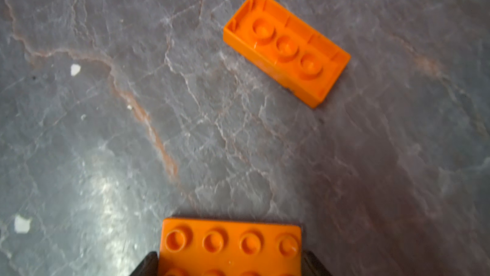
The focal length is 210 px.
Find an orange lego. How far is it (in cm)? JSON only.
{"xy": [274, 39], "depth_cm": 11.2}
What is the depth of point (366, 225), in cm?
10.9
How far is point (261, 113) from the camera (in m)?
0.117
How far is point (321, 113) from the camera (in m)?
0.119
